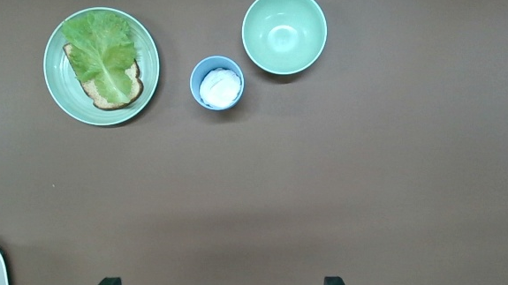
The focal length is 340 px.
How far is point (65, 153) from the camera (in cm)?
61.6
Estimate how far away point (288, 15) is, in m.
0.569
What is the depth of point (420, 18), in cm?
58.6
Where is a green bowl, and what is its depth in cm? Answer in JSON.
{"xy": [284, 26], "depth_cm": 57.8}
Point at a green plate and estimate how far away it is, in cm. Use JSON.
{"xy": [64, 89], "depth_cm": 59.2}
